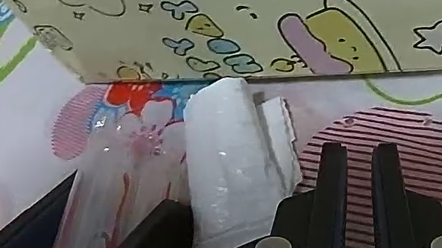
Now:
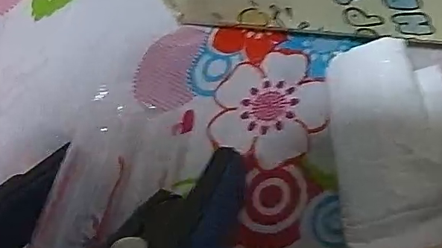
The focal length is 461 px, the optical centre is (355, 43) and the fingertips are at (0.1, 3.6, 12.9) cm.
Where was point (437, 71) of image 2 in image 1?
[280, 103]
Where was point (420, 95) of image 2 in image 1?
[262, 126]
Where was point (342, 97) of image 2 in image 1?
[191, 133]
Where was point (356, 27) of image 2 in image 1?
[201, 72]
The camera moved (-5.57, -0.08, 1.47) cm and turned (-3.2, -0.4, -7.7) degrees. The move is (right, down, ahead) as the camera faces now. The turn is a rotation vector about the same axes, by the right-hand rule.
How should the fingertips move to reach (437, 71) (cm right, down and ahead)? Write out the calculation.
Same point in image 1: (280, 103)
Lens distortion: small
With the camera's turn undone = (280, 103) rotated by (3.2, 0.4, 7.7) degrees = (278, 67)
Shift in x = 278 − 437 = -159 px
Pixels from centre = 278 − 355 = -77 px
Depth = (focal length × move right − pixels from centre × move ahead) / shift = (461 × (-5.57) − (-77) × 1.47) / (-159) = (-2567.77 − (-113.19)) / (-159) = -2454.58 / (-159) = 15.4 cm
Right of the camera = (x − centre x) × depth / focal length = (437 − 355) × 15.4 / 461 = 2.7 cm
Down from the camera = (y − centre y) × depth / focal length = (71 − 43) × 15.4 / 461 = 0.9 cm
From the fingertips = (right, down, depth) − fingertips = (2.7, 0.9, 15.4) − (0.1, 3.6, 12.9) = (2.6, -2.7, 2.5) cm
Would the fingertips close on that exact spot? no
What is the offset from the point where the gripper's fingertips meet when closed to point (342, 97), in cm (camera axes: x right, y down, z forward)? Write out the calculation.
Same point in image 1: (191, 133)
Lens distortion: too large to triangulate
Estimated depth ≈ 13.6 cm
Right of the camera = (x − centre x) × depth / focal length = (342 − 355) × 13.6 / 461 = -0.4 cm
Down from the camera = (y − centre y) × depth / focal length = (97 − 43) × 13.6 / 461 = 1.6 cm
From the fingertips = (right, down, depth) − fingertips = (-0.4, 1.6, 13.6) − (0.1, 3.6, 12.9) = (-0.5, -2.0, 0.7) cm
Would the fingertips close on that exact spot? maybe
